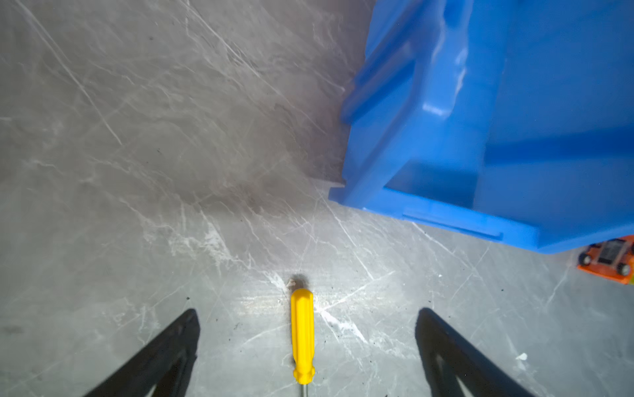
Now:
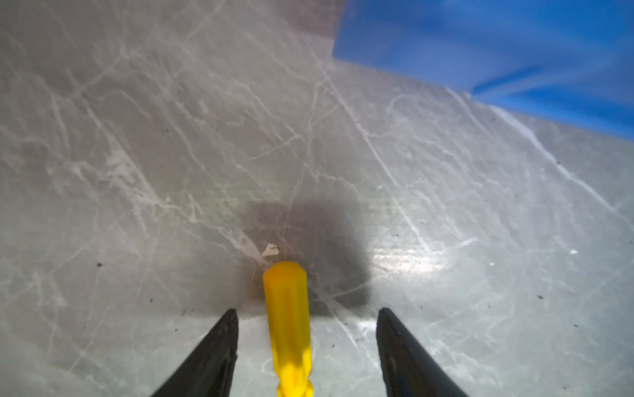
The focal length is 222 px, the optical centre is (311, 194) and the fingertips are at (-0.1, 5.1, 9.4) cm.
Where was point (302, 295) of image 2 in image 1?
[310, 306]
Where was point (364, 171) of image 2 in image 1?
[339, 238]
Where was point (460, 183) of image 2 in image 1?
[384, 243]
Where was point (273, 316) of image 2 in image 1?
[296, 320]
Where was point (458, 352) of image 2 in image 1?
[394, 338]
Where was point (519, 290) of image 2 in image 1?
[419, 298]
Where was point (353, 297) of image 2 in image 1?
[336, 308]
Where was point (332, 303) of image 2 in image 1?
[324, 313]
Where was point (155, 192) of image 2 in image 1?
[230, 253]
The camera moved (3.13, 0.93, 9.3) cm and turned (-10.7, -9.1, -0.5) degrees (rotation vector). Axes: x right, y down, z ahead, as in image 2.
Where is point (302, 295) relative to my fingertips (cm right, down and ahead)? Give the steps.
In image 1: (310, 306)
Lens distortion: small
Without the rotation = (310, 306) rotated by (10.7, 9.1, 0.5) degrees = (344, 259)
Shift in x = 344 - 302 = 42 px
Pixels from centre = 344 - 311 = 33 px
Depth = (focal length × move right - pixels from centre × move ahead) / shift = (222 × 3.13 - 33 × 9.3) / 42 = (694.86 - 306.9) / 42 = 387.96 / 42 = 9.2 cm
Right of the camera ≈ -0.4 cm
Down from the camera ≈ 3.9 cm
From the fingertips = (right, down, depth) - fingertips = (-0.4, 3.9, 9.2) - (-0.1, 5.1, 9.4) = (-0.3, -1.2, -0.2) cm
Between the fingers? maybe
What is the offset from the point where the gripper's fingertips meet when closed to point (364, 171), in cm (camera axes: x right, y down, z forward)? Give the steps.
In image 1: (339, 238)
Lens distortion: small, but non-square pixels can throw off triangulation
Depth by eye ≈ 9.3 cm
Right of the camera = (x - centre x) × depth / focal length = (364 - 311) × 9.3 / 222 = 2.2 cm
Down from the camera = (y - centre y) × depth / focal length = (171 - 194) × 9.3 / 222 = -1.0 cm
From the fingertips = (right, down, depth) - fingertips = (2.2, -1.0, 9.3) - (-0.1, 5.1, 9.4) = (2.3, -6.1, -0.1) cm
Between the fingers? no
